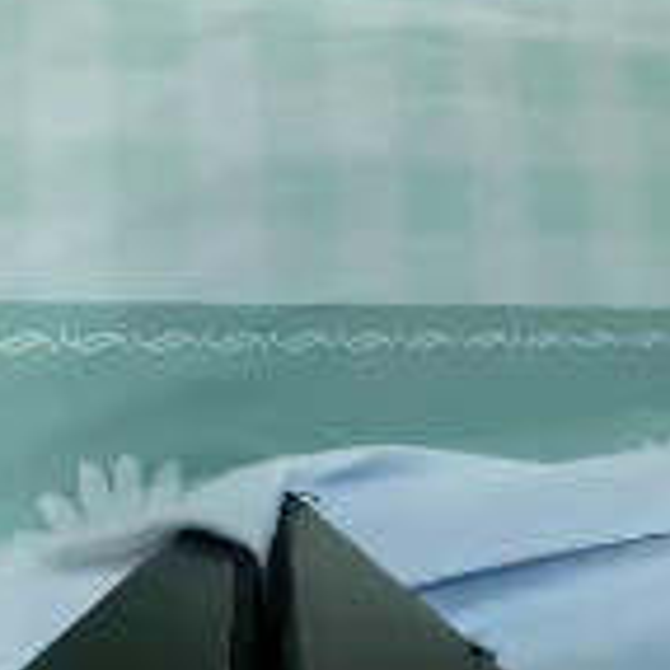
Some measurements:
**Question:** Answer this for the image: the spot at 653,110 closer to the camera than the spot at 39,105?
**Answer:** No.

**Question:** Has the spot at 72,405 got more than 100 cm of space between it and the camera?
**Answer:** No.

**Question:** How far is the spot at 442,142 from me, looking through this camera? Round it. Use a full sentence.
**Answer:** The range from the camera to the spot at 442,142 is 60 cm.

